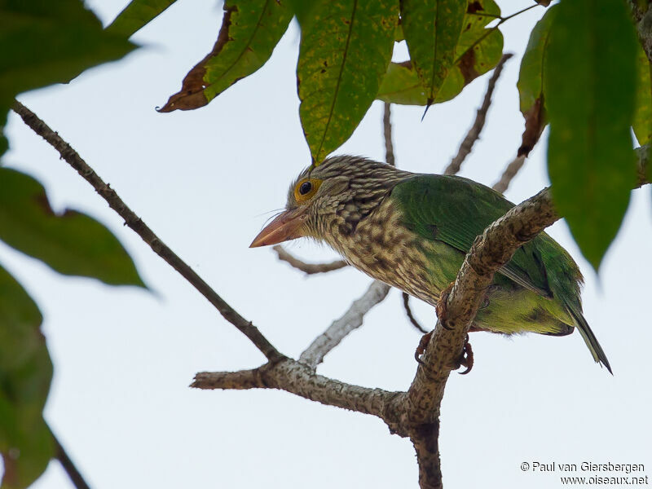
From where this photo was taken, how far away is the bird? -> 76.8 centimeters
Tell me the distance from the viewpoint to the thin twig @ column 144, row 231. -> 65.2 centimeters
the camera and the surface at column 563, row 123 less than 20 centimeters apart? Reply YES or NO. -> NO
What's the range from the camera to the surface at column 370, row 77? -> 51.3 centimeters
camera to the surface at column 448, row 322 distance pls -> 62.7 centimeters
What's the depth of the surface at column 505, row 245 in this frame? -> 55.5 centimeters
